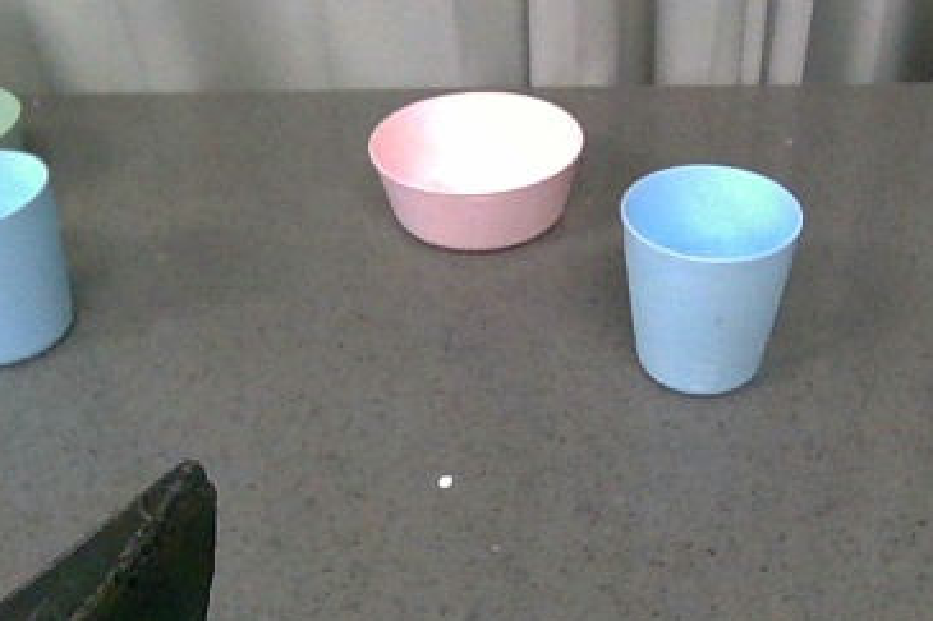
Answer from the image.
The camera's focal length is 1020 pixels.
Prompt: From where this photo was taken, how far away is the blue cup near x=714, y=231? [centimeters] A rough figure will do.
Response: 48

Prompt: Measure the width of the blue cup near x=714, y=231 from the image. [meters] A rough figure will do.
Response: 0.07

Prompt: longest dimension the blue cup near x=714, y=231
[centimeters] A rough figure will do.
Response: 10

